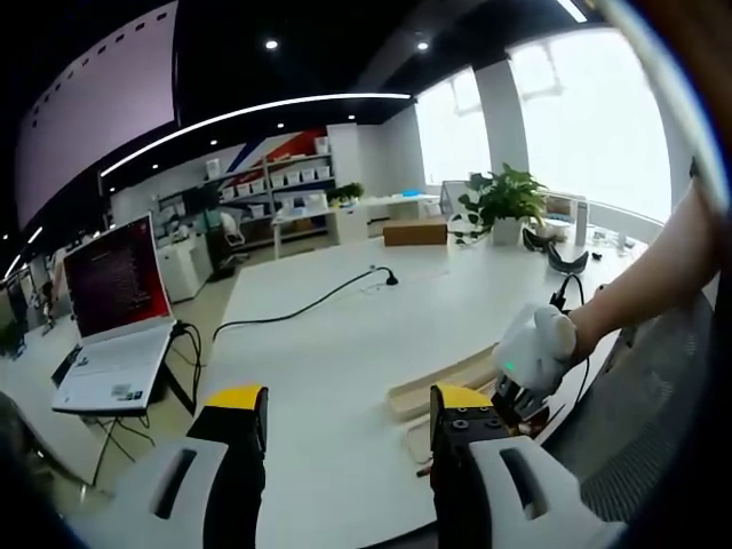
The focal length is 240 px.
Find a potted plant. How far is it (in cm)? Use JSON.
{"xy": [504, 199], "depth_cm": 88.2}
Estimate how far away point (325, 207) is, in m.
3.354
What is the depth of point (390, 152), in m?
5.322
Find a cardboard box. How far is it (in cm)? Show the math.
Pixel: (420, 231)
Endpoints: (383, 233), (446, 231)
Span in the image = √((446 − 383)² + (233 − 231)²) = 63 px
Real span ≈ 29.7 cm
Distance = focal length × real span / span in the image = 240 × 29.7 / 63 = 113.1 cm
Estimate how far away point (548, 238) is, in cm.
81.4
